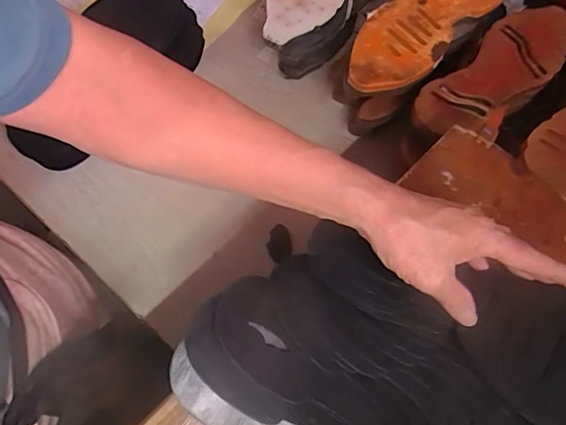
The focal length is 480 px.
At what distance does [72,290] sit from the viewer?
1.664ft

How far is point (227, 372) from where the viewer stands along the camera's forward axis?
336 mm

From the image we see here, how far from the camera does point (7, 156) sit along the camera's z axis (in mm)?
632

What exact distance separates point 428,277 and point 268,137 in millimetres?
147

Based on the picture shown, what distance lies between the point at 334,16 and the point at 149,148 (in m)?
0.41

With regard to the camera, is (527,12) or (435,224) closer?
(435,224)

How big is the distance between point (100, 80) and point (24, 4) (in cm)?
5.9

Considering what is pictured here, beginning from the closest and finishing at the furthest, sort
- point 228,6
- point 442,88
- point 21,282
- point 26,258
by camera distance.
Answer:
point 21,282
point 26,258
point 442,88
point 228,6

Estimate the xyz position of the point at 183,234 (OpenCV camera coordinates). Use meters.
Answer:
(-0.126, 0.027, 0.617)

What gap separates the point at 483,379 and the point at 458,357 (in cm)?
2.3

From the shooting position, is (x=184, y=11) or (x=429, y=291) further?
(x=184, y=11)

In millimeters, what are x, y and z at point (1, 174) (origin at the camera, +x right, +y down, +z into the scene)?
(-357, -50, 628)

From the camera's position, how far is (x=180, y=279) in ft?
1.94

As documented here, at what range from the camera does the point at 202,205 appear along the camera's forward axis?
638 mm

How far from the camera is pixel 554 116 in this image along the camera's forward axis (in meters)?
0.52

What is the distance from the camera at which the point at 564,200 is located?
42.3 cm

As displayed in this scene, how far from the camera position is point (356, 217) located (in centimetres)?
33.5

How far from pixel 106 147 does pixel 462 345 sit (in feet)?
0.99

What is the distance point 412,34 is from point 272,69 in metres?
0.23

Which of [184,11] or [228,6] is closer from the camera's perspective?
[184,11]

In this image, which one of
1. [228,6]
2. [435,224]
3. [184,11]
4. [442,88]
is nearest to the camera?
[435,224]

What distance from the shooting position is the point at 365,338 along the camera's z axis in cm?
36.3

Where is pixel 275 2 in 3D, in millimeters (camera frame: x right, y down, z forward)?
(-8, -279, 628)
